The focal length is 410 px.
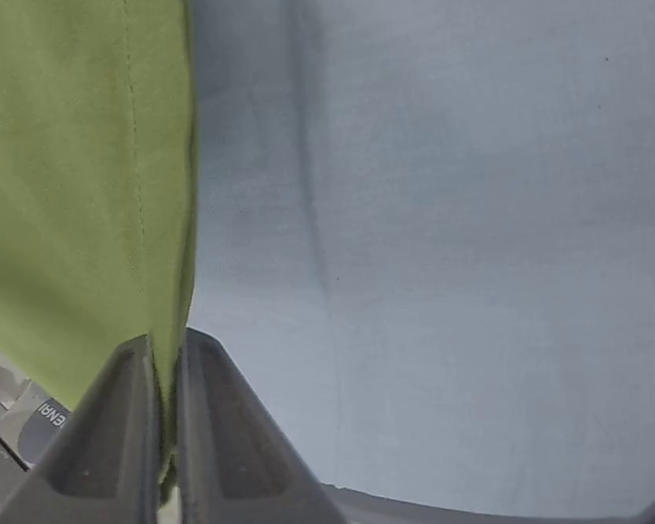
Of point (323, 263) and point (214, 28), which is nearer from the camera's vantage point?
point (214, 28)

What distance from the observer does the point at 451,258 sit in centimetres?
11.4

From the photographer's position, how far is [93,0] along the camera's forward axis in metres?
0.097

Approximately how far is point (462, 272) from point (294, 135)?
0.190 ft

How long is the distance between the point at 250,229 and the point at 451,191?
0.064 m

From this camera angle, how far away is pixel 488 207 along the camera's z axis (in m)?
0.103

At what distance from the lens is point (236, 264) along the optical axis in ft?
0.476

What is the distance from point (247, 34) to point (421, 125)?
53 mm

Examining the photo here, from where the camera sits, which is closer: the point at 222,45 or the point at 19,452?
the point at 222,45

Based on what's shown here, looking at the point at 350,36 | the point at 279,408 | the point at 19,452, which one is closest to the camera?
the point at 350,36

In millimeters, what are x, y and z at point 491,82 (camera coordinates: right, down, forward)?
(39, -36, 88)

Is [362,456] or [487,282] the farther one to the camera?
[362,456]

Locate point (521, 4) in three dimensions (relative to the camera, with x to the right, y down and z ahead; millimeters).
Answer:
(46, -49, 77)

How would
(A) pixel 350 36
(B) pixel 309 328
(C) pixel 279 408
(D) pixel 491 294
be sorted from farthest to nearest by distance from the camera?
(C) pixel 279 408
(B) pixel 309 328
(D) pixel 491 294
(A) pixel 350 36

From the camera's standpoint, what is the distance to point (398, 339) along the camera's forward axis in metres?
0.132

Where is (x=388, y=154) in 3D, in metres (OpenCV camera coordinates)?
(0.016, -0.026, 0.106)

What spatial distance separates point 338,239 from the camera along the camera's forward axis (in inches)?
4.87

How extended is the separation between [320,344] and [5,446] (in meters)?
0.278

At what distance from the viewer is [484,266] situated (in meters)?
0.111

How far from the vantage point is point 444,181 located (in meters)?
0.104

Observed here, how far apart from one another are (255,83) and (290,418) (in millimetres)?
130

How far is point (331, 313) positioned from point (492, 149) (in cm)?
6.9

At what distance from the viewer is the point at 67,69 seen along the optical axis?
11.2 cm
